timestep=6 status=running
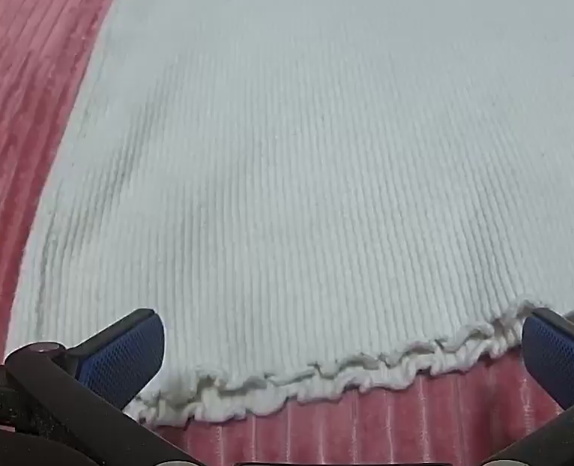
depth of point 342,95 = 0.25 m.
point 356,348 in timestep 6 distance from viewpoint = 0.19 m.
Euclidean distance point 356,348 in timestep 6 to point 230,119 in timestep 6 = 0.12 m.
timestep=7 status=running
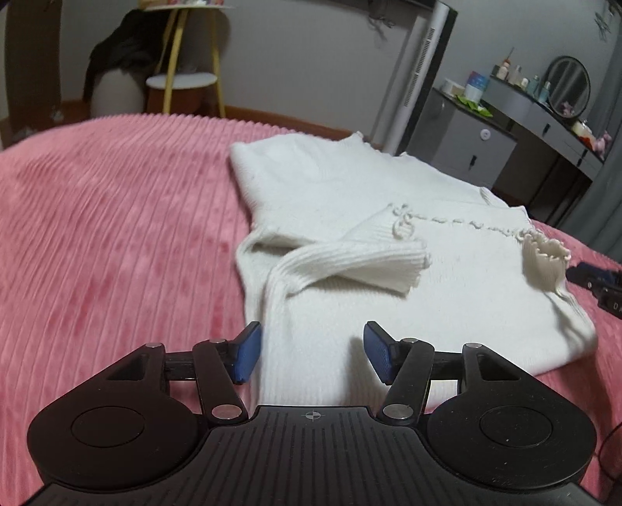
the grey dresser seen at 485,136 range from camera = 1.10 m.
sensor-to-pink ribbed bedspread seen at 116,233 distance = 0.20 m.
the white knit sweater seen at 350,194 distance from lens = 0.30 m.
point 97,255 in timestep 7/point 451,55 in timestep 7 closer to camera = Point 97,255 in timestep 7.
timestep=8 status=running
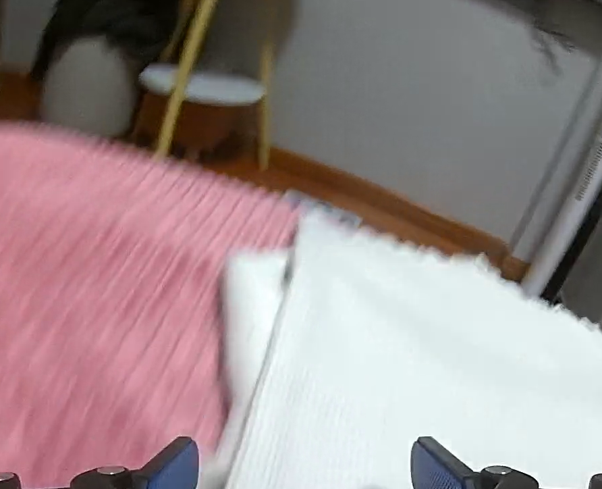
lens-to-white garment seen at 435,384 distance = 0.25 m.
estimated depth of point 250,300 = 0.26 m.
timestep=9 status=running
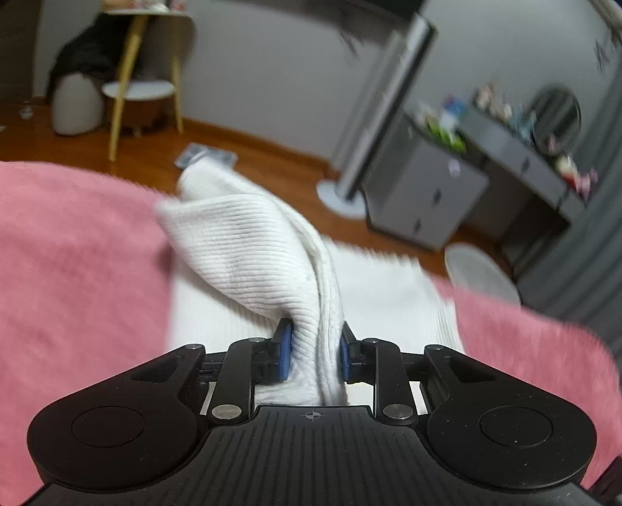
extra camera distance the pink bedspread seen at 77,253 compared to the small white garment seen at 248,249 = 0.05 m.
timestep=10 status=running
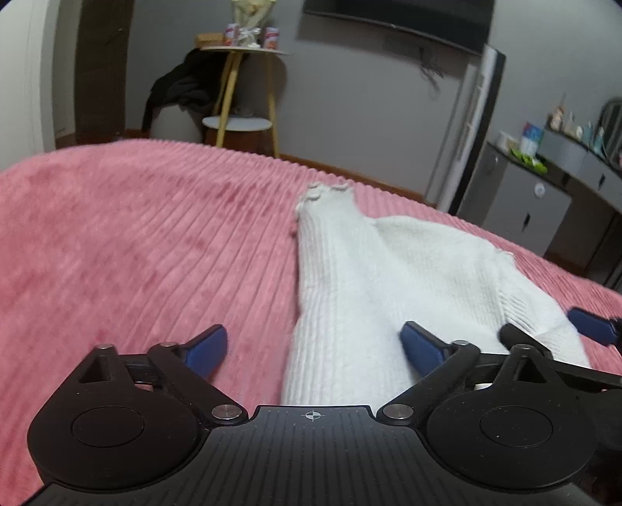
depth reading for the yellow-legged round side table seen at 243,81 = 1.46 m.
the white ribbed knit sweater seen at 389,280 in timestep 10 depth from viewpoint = 0.16 m.
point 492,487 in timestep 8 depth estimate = 0.09 m.
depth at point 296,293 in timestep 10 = 0.19 m.
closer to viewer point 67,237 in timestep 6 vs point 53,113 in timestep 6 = Point 67,237 in timestep 6.
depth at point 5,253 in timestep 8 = 0.25 m.
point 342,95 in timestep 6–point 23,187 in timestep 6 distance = 0.15 m.
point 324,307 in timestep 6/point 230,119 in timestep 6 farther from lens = Point 230,119 in timestep 6.
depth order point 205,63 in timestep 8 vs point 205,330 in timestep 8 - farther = Point 205,63 in timestep 8.
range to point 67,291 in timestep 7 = 0.16 m.
